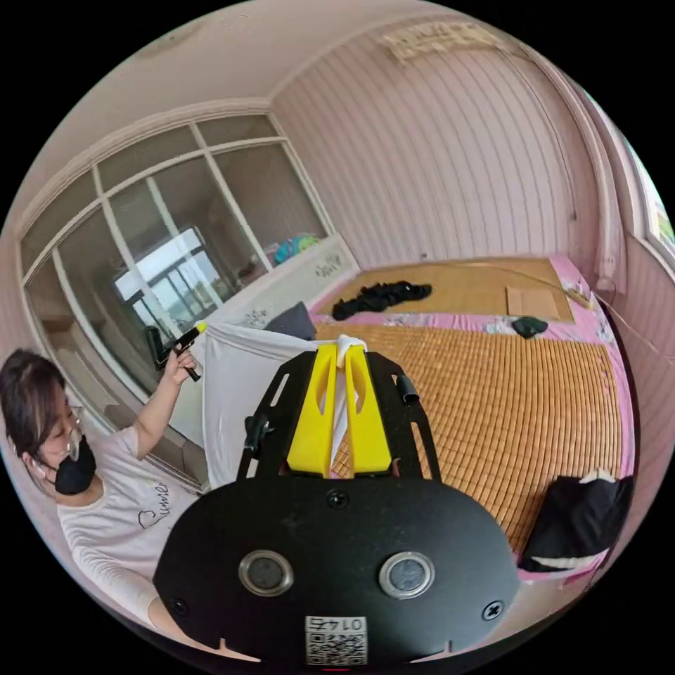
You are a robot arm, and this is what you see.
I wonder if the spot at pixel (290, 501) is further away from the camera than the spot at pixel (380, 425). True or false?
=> false
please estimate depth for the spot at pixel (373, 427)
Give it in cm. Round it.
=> approx. 7 centimeters
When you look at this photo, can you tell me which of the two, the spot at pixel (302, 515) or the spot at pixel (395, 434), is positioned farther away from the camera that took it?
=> the spot at pixel (395, 434)
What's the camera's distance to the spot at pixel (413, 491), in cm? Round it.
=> approx. 4 centimeters
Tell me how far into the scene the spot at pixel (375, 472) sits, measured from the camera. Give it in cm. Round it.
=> approx. 6 centimeters
